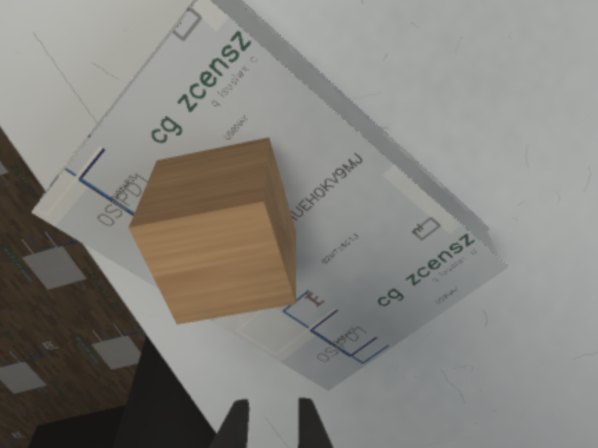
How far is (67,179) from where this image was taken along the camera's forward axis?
0.786 ft

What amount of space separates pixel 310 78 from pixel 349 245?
0.255ft

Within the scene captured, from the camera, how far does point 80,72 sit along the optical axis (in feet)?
0.808

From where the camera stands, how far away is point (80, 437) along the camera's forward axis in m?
1.346

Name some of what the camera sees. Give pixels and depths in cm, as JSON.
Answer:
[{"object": "cube", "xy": [218, 232], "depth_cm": 19.6}, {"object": "book", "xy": [330, 180], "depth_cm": 24.0}]

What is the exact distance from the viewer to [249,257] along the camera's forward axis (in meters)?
0.203

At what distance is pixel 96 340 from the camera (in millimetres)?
1259

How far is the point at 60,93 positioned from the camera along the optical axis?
0.826ft

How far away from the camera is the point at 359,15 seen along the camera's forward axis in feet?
0.764

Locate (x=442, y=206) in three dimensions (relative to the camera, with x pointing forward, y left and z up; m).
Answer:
(0.249, -0.064, 0.008)

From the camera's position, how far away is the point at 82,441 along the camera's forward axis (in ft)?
4.375

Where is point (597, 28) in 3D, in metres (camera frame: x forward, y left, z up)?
(0.236, -0.126, 0.083)
